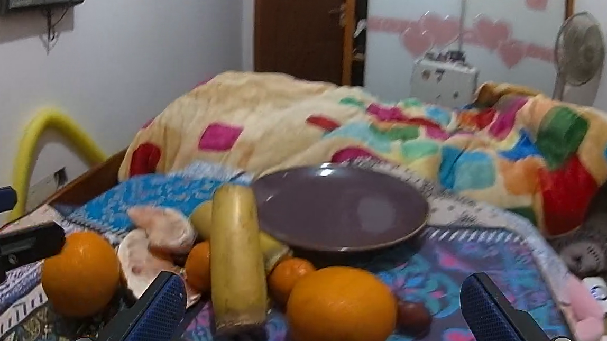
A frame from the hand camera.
Comparing how far the cloth @ (536, 156) and the long yellow fruit @ (239, 289) are from the camera, the nearer is the long yellow fruit.
For the long yellow fruit @ (239, 289), the width is 34 millimetres.
